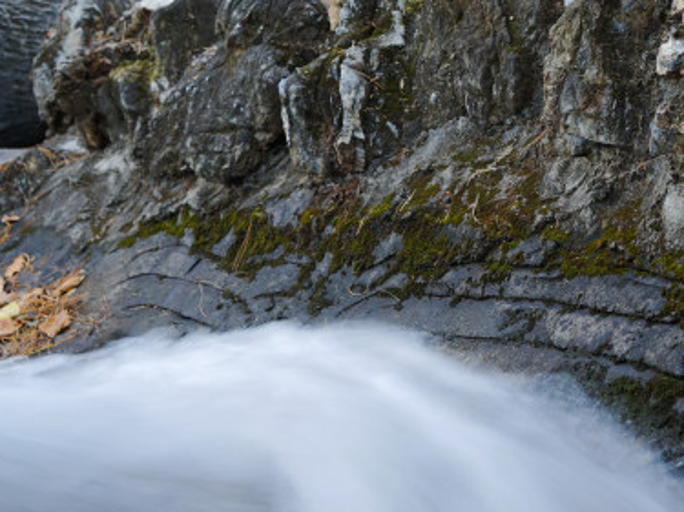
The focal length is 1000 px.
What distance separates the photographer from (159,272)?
177 inches

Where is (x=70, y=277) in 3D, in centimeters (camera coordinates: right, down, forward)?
(-125, 10, 489)

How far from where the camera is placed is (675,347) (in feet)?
8.19

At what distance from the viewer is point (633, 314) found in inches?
104

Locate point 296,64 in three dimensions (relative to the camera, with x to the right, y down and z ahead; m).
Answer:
(-0.20, -0.84, 4.39)

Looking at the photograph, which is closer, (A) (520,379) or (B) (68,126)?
(A) (520,379)

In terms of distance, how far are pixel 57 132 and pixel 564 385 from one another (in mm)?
4251

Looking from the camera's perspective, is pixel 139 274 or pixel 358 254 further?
pixel 139 274

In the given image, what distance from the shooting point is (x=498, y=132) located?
11.7 feet

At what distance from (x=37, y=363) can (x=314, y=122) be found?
4.87ft

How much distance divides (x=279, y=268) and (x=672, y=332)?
1836mm

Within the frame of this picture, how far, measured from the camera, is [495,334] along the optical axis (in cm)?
299

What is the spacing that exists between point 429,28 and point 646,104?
1.20 m

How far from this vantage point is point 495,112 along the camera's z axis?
3607 millimetres

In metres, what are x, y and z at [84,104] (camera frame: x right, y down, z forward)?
(-1.39, -0.84, 5.70)

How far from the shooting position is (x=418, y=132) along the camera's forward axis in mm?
3887

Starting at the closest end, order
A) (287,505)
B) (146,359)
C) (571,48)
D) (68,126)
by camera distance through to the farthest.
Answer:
(287,505), (571,48), (146,359), (68,126)

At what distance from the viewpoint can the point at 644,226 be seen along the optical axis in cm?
281

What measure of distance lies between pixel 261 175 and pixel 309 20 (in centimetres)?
72

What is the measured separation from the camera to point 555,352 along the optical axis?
278 cm

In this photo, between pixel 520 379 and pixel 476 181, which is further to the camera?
pixel 476 181

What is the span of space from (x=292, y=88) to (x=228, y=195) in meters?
0.61

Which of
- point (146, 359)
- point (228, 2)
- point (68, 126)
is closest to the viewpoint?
point (146, 359)
